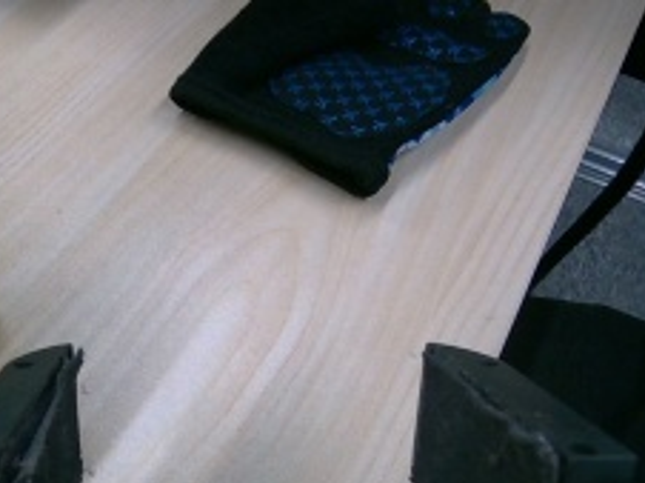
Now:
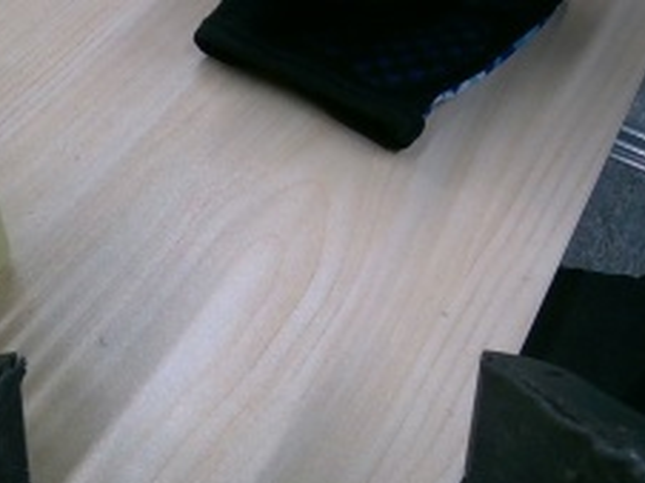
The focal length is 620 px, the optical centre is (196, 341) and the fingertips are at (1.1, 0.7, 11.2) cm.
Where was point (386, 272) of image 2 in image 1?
[356, 316]
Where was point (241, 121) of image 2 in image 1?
[215, 172]
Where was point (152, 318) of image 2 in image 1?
[132, 365]
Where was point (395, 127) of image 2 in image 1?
[361, 176]
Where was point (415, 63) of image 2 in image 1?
[379, 115]
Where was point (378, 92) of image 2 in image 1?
[344, 144]
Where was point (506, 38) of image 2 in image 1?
[465, 89]
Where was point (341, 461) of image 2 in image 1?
out of view
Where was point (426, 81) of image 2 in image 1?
[390, 132]
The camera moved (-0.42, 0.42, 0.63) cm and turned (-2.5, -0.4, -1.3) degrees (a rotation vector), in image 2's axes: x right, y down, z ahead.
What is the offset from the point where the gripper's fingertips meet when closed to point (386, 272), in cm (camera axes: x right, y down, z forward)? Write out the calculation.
Match in image 1: (356, 316)
Lens distortion: small
With the camera's turn undone = (356, 316) rotated by (2.5, 0.4, 1.3) degrees = (362, 292)
Parallax in x = 362 - 386 = -24 px
Pixels from centre = 362 - 196 = 166 px
Depth = (focal length · move right - pixels from centre · move ahead) / parallax = (620 · (-0.42) - 166 · 0.63) / (-24) = (-260.4 - 104.58) / (-24) = -364.98 / (-24) = 15.2 cm
Right of the camera = (x - centre x) · depth / focal length = (386 - 196) · 15.2 / 620 = 4.7 cm
Down from the camera = (y - centre y) · depth / focal length = (272 - 341) · 15.2 / 620 = -1.7 cm
From the fingertips = (right, down, depth) - fingertips = (4.7, -1.7, 15.2) - (1.1, 0.7, 11.2) = (3.6, -2.4, 4.0) cm
Between the fingers? no
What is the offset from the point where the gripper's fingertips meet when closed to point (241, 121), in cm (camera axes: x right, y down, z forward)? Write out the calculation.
Match in image 1: (215, 172)
Lens distortion: small
With the camera's turn undone = (215, 172) rotated by (2.5, 0.4, 1.3) degrees = (224, 143)
Parallax in y = 143 - 121 = 22 px
Pixels from centre = 143 - 341 = -198 px
Depth = (focal length · move down - pixels from centre · move ahead) / parallax = (620 · 0.42 - (-198) · 0.63) / 22 = (260.4 - (-124.74)) / 22 = 385.14 / 22 = 17.5 cm
Right of the camera = (x - centre x) · depth / focal length = (241 - 196) · 17.5 / 620 = 1.3 cm
Down from the camera = (y - centre y) · depth / focal length = (121 - 341) · 17.5 / 620 = -6.2 cm
From the fingertips = (right, down, depth) - fingertips = (1.3, -6.2, 17.5) - (1.1, 0.7, 11.2) = (0.2, -6.9, 6.3) cm
Between the fingers? no
